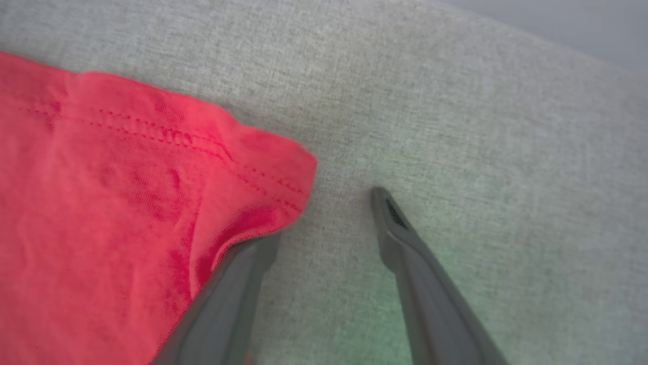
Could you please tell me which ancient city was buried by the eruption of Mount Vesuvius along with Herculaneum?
Pompeii
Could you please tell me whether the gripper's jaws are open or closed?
Open
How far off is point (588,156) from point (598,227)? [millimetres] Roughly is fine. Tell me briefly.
Somewhere around 31 mm.
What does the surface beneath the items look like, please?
Plain grey, fabric-like surface
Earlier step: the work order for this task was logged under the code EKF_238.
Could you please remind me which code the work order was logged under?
EKF_238
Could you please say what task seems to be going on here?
Grasping or handling a piece of cloth
